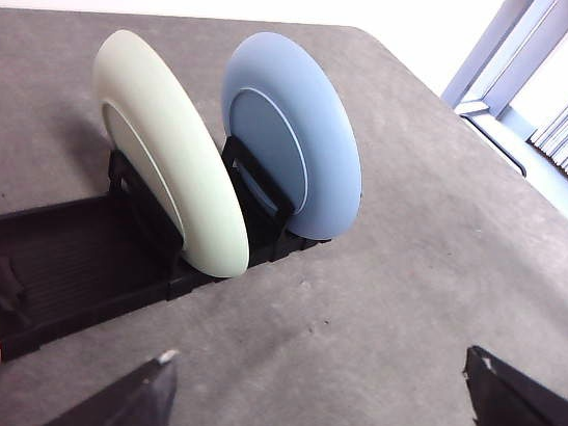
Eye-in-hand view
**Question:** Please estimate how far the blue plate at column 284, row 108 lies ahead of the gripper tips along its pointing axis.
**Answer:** 0.287 meters

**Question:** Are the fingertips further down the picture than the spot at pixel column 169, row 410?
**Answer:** No

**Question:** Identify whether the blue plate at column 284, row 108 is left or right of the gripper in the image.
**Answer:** Left

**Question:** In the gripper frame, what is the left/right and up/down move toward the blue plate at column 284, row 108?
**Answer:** 0.032 meters left, 0.045 meters up

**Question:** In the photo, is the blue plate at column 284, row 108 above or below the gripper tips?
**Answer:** Above

